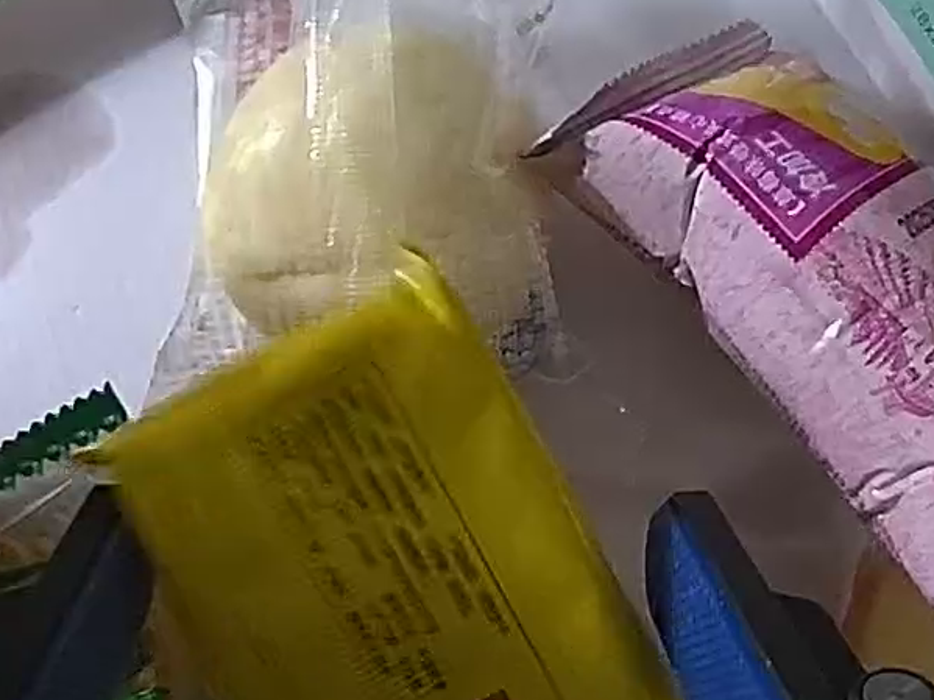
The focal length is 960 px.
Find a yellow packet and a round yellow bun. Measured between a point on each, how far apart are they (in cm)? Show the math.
Yellow packet: pixel (384, 577), depth: about 10.5 cm
Round yellow bun: pixel (375, 141), depth: about 14.1 cm
Difference in the image plane: about 5.3 cm
Depth difference = 14.1 - 10.5 = 3.6 cm
Straight-line distance = sqrt(difference in the image plane^2 + depth difference^2) = sqrt(5.3^2 + 3.6^2) = 6.4 cm
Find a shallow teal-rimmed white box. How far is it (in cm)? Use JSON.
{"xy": [895, 21], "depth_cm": 16.0}
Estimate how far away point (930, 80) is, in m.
0.157
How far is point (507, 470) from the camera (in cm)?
10.7
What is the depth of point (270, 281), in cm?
14.6
